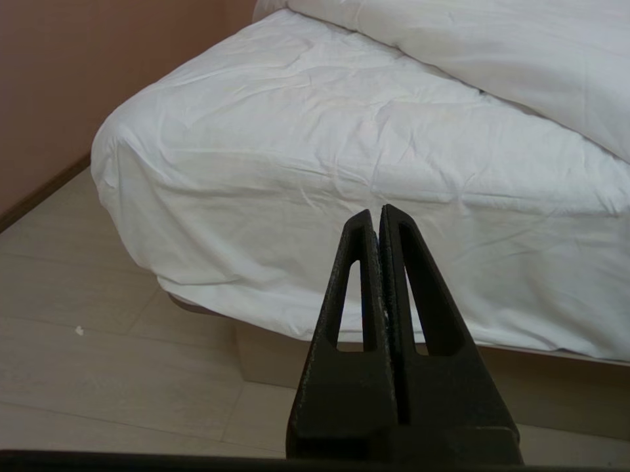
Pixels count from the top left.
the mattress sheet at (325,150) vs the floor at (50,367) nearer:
the mattress sheet
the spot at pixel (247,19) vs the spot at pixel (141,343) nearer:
the spot at pixel (141,343)
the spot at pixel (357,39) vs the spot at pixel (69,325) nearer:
the spot at pixel (357,39)
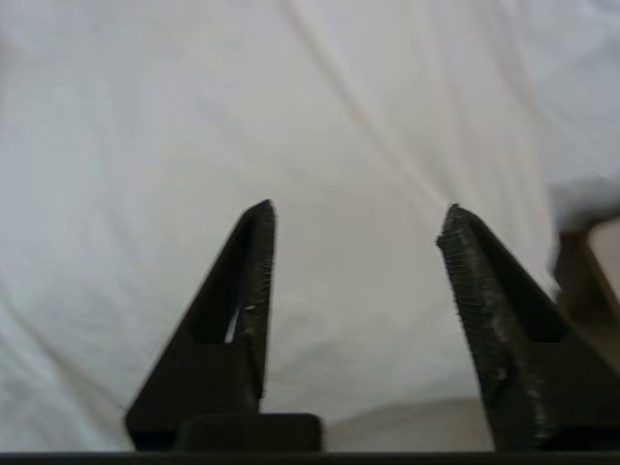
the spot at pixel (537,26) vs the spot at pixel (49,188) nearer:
the spot at pixel (49,188)
